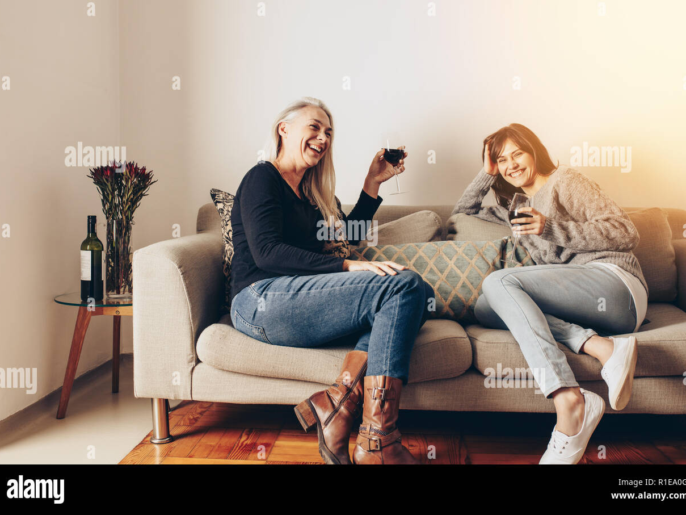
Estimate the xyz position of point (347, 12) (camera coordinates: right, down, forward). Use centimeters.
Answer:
(2, -111, 236)

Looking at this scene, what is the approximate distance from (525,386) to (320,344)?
0.60 meters

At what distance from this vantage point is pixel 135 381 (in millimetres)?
1543

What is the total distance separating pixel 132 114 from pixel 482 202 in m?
1.67

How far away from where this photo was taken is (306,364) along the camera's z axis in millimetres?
1454

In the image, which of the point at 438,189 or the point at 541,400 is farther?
the point at 438,189

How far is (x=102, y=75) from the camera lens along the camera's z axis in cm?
228

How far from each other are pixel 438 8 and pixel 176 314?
1781 mm

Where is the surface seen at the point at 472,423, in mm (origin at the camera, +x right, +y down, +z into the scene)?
(442, 566, 1757)

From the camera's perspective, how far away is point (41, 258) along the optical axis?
6.13 ft

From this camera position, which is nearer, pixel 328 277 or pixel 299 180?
pixel 328 277

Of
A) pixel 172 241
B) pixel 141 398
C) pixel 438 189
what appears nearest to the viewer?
pixel 172 241

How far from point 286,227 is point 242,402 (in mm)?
539

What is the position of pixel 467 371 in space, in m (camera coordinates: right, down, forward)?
(0.37, 0.33, 1.51)

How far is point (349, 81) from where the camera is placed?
237 centimetres

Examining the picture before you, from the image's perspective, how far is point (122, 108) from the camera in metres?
2.43

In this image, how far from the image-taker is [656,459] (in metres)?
1.50

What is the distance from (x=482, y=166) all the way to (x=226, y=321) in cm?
138

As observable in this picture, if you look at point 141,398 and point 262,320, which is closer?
point 262,320

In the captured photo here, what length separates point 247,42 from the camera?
7.80 feet

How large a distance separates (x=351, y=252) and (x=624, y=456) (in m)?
1.06

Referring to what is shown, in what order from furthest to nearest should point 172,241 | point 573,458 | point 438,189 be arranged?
point 438,189, point 172,241, point 573,458

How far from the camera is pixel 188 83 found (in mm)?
2406
